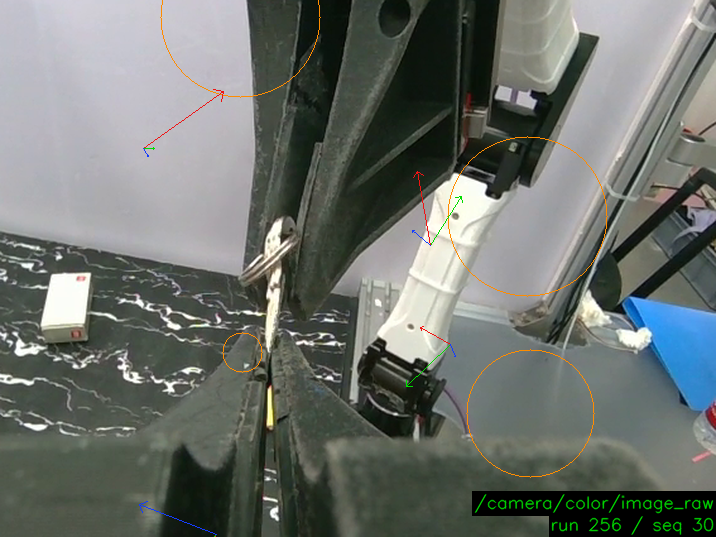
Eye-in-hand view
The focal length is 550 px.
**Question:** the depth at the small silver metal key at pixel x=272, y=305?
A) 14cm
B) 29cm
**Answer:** A)

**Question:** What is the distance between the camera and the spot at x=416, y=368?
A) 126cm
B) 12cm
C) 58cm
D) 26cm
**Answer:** C)

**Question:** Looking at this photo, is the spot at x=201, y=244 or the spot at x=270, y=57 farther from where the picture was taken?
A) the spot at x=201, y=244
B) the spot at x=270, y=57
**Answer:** A)

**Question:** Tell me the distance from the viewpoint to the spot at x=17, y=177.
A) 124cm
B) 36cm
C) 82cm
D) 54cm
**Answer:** C)

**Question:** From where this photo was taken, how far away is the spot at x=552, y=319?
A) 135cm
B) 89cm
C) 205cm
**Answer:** B)

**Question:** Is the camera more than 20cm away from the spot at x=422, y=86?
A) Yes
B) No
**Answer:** B)

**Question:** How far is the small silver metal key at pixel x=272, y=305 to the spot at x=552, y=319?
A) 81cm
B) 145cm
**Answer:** A)

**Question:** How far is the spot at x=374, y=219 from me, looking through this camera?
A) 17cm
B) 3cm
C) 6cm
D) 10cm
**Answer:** A)

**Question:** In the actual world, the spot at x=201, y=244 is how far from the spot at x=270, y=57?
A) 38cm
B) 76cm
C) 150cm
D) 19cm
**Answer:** B)

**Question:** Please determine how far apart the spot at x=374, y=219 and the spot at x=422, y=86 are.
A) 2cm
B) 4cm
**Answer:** B)

